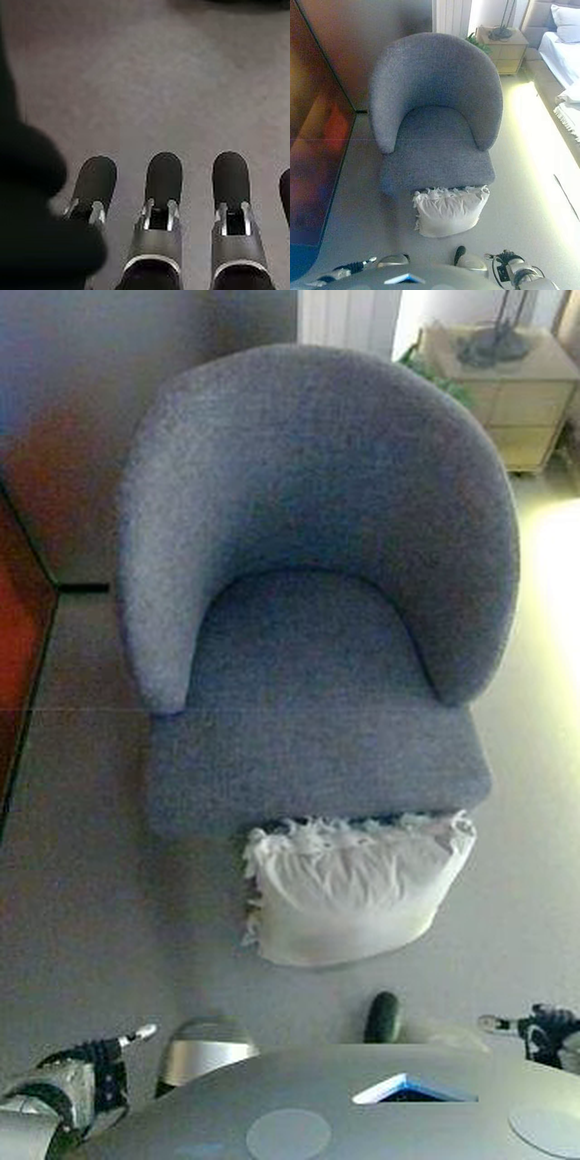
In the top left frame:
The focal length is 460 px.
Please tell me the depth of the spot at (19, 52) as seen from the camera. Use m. The camera is 0.602 meters from the spot at (19, 52).
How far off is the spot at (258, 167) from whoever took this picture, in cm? Somewhere near 60.2 centimeters.
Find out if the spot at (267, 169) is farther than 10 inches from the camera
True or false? true
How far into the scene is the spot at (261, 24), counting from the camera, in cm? Roughly 54.8 centimeters from the viewpoint.
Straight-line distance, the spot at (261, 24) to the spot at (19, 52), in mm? Looks like 310 millimeters.
